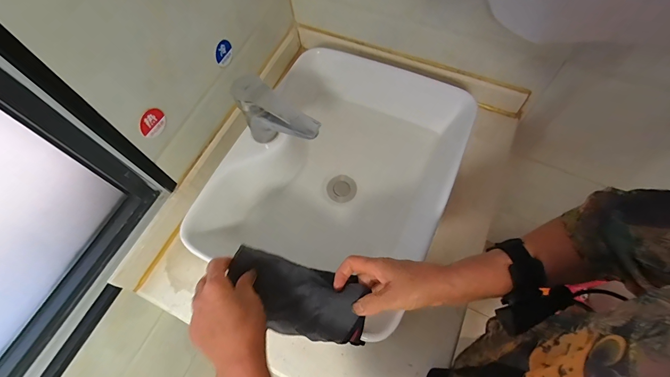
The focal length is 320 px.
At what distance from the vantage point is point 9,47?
0.335 metres

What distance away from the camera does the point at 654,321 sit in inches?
8.79

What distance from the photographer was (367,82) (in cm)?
68.3

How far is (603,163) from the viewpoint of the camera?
0.751 m

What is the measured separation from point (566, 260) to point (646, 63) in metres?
0.414

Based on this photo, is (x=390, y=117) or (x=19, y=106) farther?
(x=390, y=117)

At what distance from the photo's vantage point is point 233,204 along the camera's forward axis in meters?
0.584

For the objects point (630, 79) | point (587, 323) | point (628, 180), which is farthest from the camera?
point (628, 180)

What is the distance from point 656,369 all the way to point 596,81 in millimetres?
574

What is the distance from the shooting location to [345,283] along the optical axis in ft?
1.415

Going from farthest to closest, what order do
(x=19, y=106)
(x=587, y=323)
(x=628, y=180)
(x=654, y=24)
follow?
(x=628, y=180)
(x=654, y=24)
(x=19, y=106)
(x=587, y=323)

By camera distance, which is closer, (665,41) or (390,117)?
(665,41)

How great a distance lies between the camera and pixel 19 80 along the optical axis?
38.2cm

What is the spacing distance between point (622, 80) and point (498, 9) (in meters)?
0.258

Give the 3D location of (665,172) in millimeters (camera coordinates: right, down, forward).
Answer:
(699, -34, 687)

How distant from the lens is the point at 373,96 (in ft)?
2.267

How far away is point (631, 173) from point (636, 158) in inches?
2.10

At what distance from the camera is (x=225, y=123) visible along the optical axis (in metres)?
0.684

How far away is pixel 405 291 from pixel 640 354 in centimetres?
19.7

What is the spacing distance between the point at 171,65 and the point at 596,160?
915 millimetres

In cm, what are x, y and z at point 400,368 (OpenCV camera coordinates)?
(10.7, 29.5, 53.2)

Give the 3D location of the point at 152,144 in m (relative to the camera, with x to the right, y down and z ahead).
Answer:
(-0.308, -0.075, 0.546)
